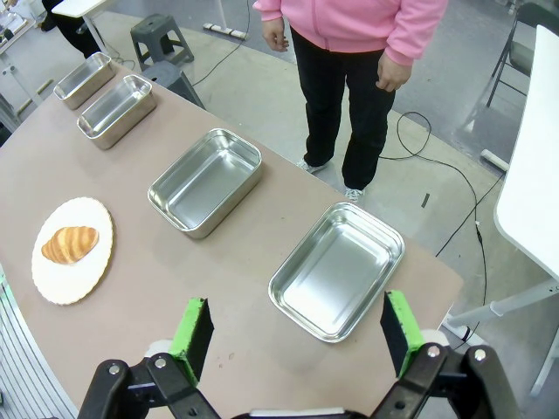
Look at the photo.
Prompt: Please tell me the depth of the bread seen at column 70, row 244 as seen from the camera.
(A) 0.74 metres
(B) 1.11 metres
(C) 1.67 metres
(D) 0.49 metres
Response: (D)

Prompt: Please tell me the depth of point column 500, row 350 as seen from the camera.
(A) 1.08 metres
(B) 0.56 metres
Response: (A)

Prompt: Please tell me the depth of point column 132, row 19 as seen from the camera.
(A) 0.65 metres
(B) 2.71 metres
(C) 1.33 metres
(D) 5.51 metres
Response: (B)

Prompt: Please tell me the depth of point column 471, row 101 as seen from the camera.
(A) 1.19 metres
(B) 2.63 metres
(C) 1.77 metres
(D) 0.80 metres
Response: (C)

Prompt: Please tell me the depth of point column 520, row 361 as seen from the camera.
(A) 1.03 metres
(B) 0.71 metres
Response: (A)

